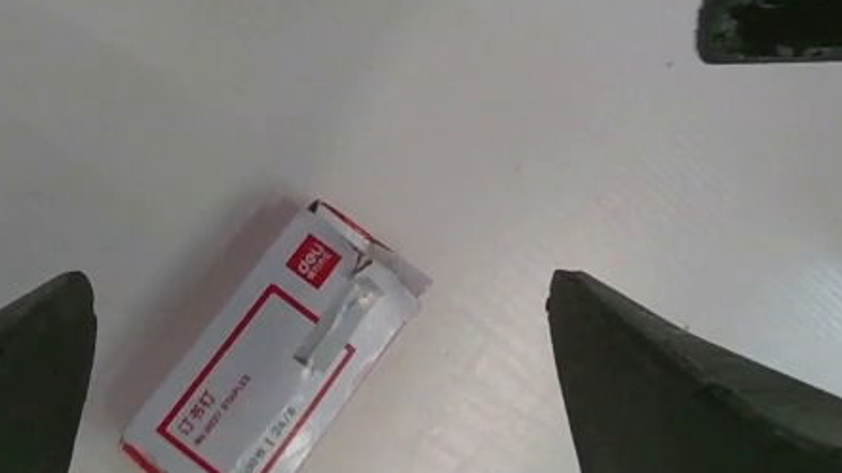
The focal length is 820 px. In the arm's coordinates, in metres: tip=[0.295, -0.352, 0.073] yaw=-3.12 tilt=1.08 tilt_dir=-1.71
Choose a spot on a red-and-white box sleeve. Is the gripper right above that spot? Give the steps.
Red-and-white box sleeve: pixel (272, 373)
Where the gripper would land: (267, 306)
Offset right in the picture ≈ 0.001 m
Offset up in the picture ≈ -0.016 m
Picture right, in the arm's axes = (cos(yaw), sin(yaw)) = (cos(-3.12), sin(-3.12)) = (-1.000, -0.022)
Picture up, in the arm's axes = (-sin(yaw), cos(yaw)) = (0.022, -1.000)
Move = offset right * picture right + offset up * picture up = 0.001 * (-1.000, -0.022) + (-0.016) * (0.022, -1.000) = (-0.001, 0.016) m
Goal = tip + move = (0.295, -0.352) + (-0.001, 0.016) = (0.294, -0.336) m
Length of the move = sqrt((-0.001)^2 + 0.016^2) = 0.016 m
Lined up (within 0.02 m)? 0.016 < 0.02, so yes
